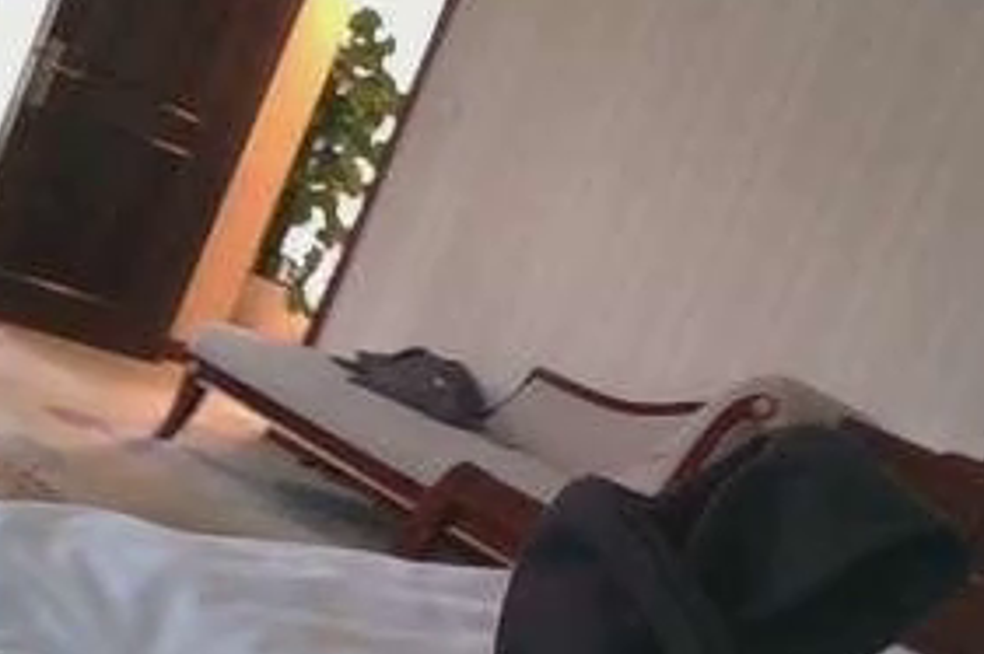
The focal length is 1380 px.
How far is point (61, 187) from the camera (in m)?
4.898
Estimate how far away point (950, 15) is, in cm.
387.1
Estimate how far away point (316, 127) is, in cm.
599.8
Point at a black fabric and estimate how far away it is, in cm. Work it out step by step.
Location: (418, 375)
Edge pixels: (359, 355), (489, 407)
Apparent size = √((489 − 359)² + (407 − 355)²) = 140 px
Actual size ≈ 45.4 cm
Depth = focal length × actual size / apparent size = 1380 × 45.4 / 140 = 447.5 cm
